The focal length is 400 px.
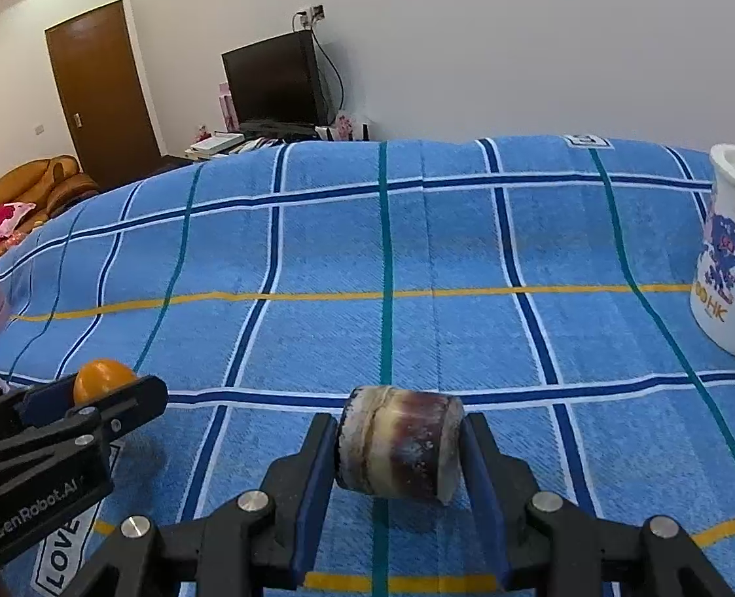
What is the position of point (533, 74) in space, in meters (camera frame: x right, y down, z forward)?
(0.477, -0.678, 0.991)

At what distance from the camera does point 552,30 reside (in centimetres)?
86.4

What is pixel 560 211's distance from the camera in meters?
0.23

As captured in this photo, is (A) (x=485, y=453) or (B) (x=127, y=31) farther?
(B) (x=127, y=31)

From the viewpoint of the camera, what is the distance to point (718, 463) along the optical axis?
10.5 cm

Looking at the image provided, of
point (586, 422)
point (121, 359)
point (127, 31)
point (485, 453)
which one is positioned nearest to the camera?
point (485, 453)

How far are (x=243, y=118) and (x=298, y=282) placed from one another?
209.7cm

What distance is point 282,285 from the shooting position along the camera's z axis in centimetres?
25.3

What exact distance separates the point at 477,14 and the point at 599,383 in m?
1.27

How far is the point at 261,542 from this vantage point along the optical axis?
65 mm

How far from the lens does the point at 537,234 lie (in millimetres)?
234

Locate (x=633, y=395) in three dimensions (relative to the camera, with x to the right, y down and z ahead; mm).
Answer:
(118, 42, 147)

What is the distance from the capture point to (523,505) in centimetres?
7.0

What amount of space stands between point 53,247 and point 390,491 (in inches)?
15.89

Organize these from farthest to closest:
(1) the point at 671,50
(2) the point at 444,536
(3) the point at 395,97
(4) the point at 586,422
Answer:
(3) the point at 395,97 → (1) the point at 671,50 → (4) the point at 586,422 → (2) the point at 444,536

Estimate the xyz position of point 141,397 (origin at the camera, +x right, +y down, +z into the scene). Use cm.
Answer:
(-9.7, 4.0, 14.8)

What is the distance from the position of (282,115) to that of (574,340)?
6.152 feet

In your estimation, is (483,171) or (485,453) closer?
(485,453)

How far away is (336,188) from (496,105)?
1.11m

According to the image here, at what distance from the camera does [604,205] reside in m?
0.22

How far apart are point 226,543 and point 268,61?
196.2cm

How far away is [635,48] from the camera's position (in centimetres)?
72.0
